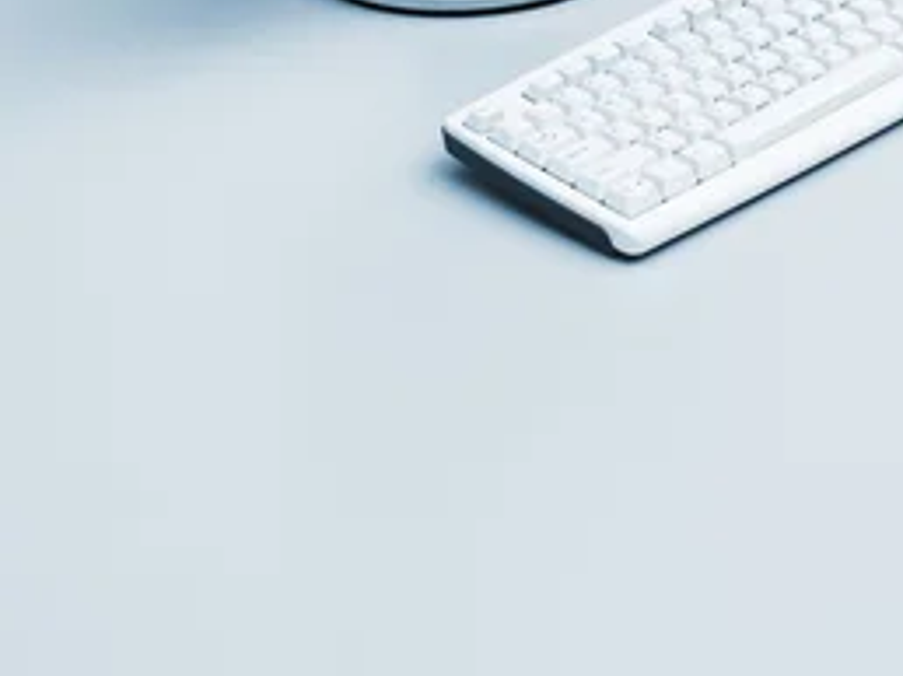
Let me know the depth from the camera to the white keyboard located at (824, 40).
1.97 metres

